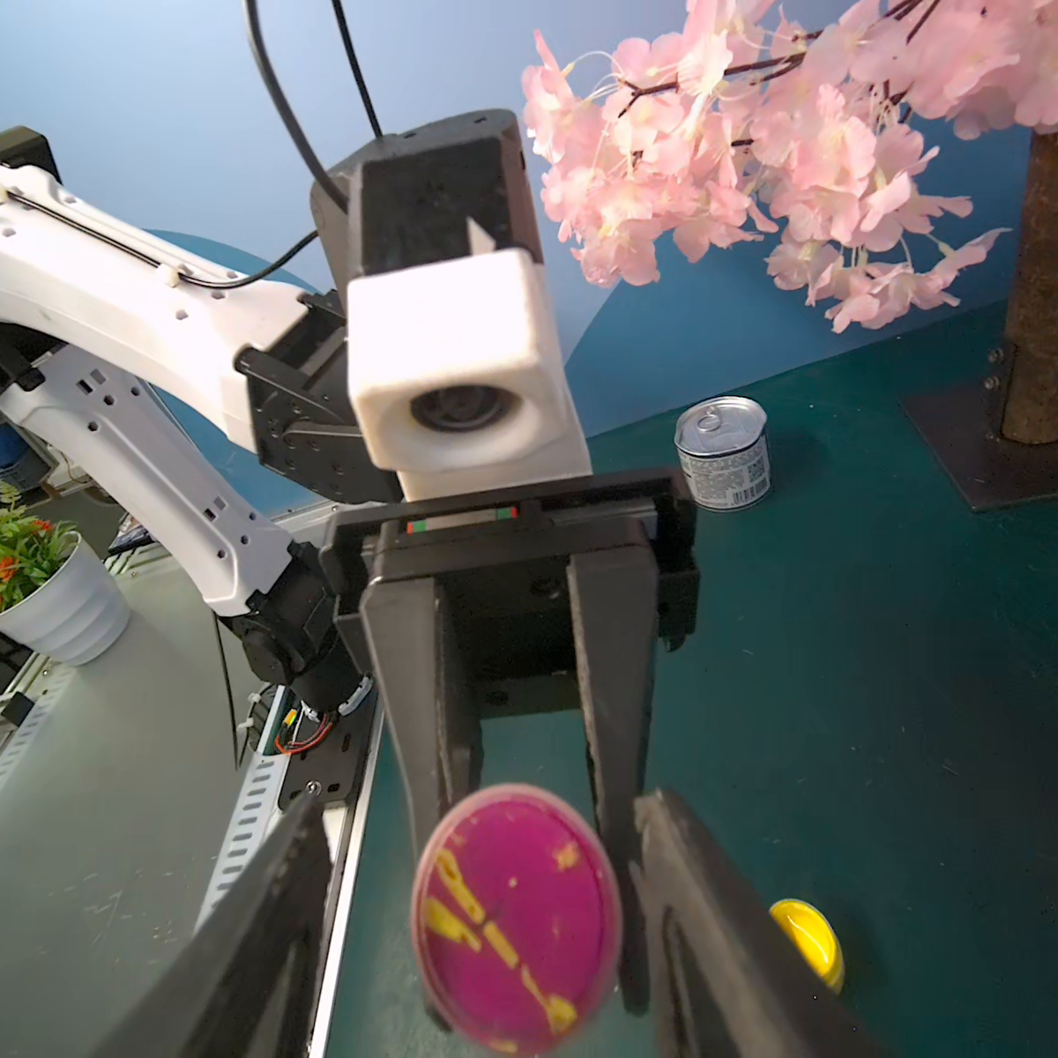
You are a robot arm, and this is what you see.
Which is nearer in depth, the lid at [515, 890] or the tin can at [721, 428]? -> The lid.
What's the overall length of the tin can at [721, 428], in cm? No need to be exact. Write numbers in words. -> Ten centimetres.
